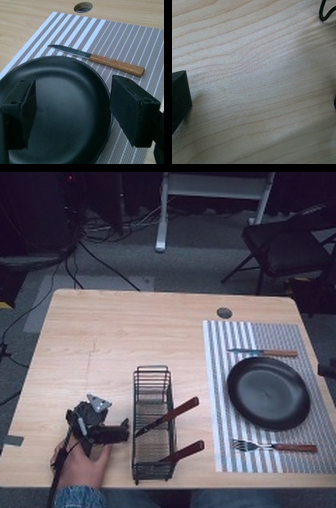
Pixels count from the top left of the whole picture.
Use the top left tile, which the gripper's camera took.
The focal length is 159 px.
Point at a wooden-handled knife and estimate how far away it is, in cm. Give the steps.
Location: (96, 57)
Edges: (60, 45), (143, 73)
Span in the image = √((143 − 60)² + (73 − 45)²) = 88 px
Real span ≈ 17.7 cm
Distance from the camera = focal length × real span / span in the image = 159 × 17.7 / 88 = 32.0 cm
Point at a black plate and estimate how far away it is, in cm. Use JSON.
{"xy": [60, 106], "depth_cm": 26.7}
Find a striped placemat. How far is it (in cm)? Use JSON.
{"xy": [132, 36], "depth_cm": 32.5}
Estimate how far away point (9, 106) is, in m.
0.07
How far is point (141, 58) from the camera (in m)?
0.29
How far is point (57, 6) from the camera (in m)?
0.45
